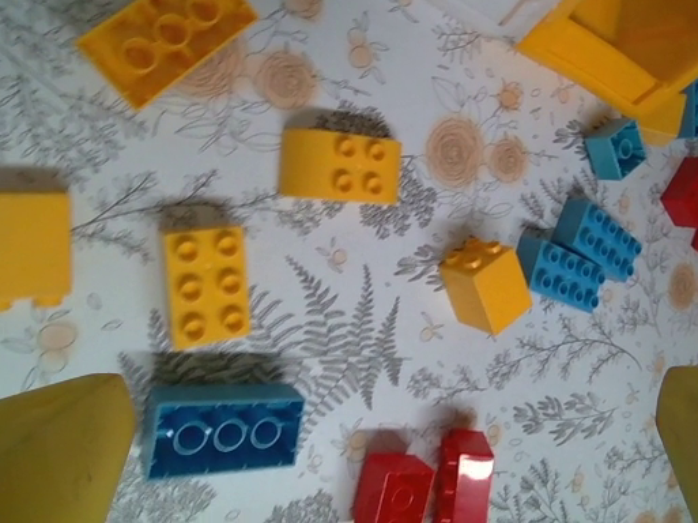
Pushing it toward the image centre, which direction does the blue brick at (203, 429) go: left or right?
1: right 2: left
1
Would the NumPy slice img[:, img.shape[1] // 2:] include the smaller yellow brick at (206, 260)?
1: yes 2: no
2
